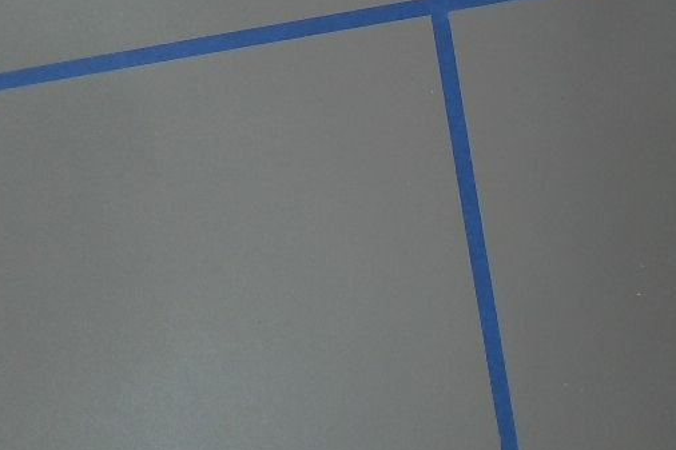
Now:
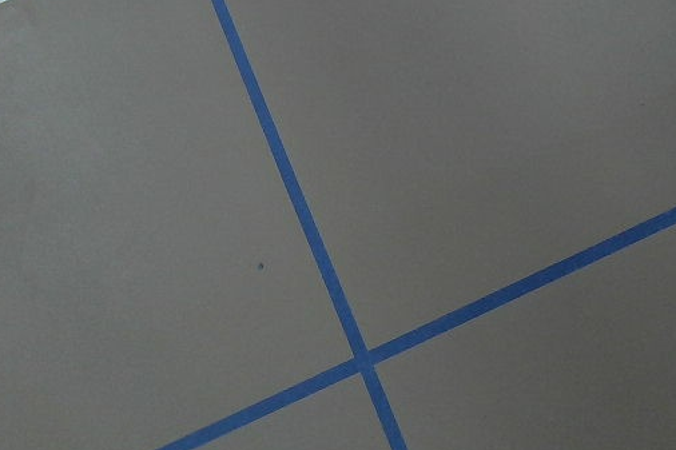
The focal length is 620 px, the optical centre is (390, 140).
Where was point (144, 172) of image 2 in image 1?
out of view
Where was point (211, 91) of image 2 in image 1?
out of view
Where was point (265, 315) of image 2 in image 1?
out of view
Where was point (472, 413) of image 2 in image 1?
[548, 90]
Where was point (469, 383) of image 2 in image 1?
[555, 58]
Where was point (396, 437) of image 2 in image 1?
[454, 94]
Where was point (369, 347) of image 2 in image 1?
out of view
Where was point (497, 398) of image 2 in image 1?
[582, 82]
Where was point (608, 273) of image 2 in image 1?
out of view
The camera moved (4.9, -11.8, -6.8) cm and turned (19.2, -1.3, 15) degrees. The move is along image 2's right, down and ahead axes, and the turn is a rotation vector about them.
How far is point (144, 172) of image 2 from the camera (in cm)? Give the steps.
In image 1: out of view, so can't triangulate
Estimated depth ≈ 48.9 cm
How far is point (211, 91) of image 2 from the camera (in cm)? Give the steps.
In image 1: out of view, so can't triangulate
Estimated depth ≈ 50.1 cm
